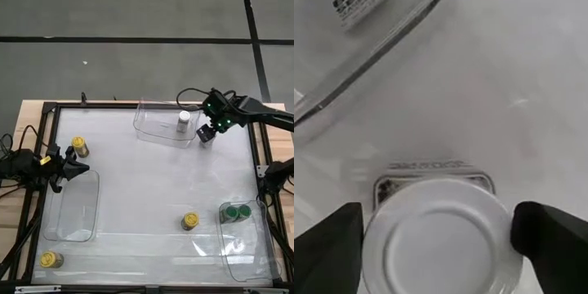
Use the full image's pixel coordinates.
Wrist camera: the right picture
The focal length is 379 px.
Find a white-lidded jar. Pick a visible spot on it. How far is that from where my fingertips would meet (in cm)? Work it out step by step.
Where the fingertips would meet: pixel (450, 217), depth ~ 10.9 cm
White-lidded jar: pixel (441, 256), depth ~ 9.7 cm
Ahead = object depth - fingertip depth = 9.7 - 10.9 = -1.2 cm
Right of the fingertips ~ -0.3 cm
Down from the fingertips ~ 0.8 cm
Straight-line distance = sqrt(ahead**2 + right**2 + down**2) = sqrt((-1.2)**2 + (-0.3)**2 + 0.8**2) = 1.5 cm
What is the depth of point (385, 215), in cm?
9.7
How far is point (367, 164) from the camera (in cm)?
20.6
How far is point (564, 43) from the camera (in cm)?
20.1
